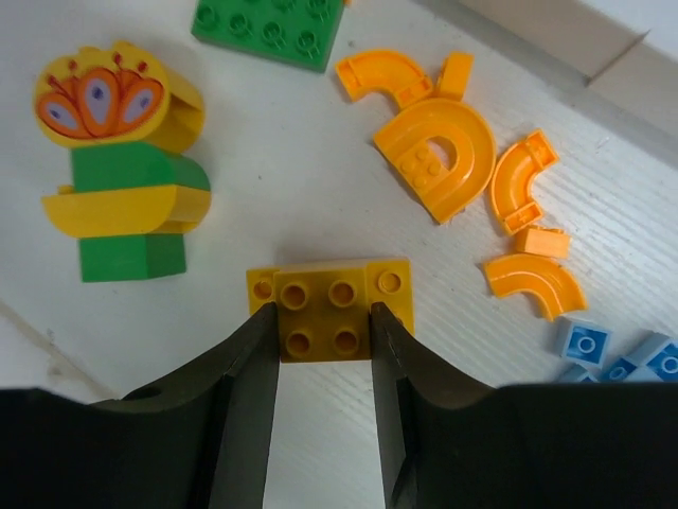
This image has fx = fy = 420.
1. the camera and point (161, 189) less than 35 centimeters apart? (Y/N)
Y
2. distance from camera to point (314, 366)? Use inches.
7.7 inches
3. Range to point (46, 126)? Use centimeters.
17.5 centimeters
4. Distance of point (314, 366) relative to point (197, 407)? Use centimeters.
13.7 centimeters
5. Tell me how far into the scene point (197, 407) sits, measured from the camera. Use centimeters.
6.3 centimeters
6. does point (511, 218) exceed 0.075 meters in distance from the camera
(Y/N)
Y
